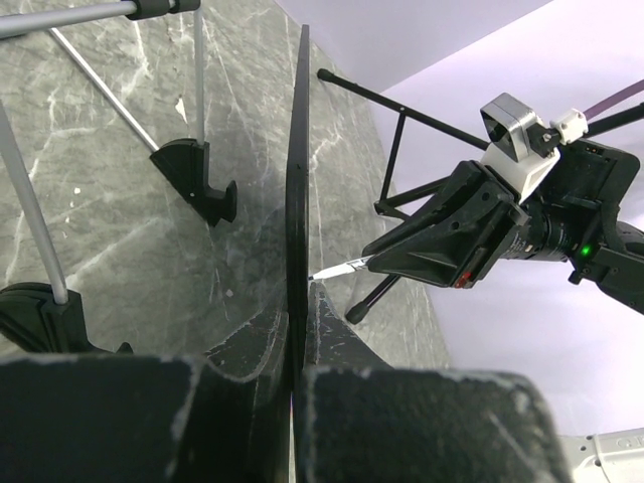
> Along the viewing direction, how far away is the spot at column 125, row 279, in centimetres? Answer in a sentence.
The distance from the camera to the spot at column 125, row 279 is 23.5 cm.
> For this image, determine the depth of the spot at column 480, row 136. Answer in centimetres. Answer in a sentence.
The distance from the camera to the spot at column 480, row 136 is 82.3 cm.
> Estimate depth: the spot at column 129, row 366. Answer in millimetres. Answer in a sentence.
Along the camera's viewing axis, the spot at column 129, row 366 is 34 mm out.
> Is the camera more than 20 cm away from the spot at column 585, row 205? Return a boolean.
true
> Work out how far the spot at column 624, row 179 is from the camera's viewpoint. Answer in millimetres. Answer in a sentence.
Relative to the camera, the spot at column 624, row 179 sits at a depth of 336 mm.
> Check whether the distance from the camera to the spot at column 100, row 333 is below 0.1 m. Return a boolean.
false
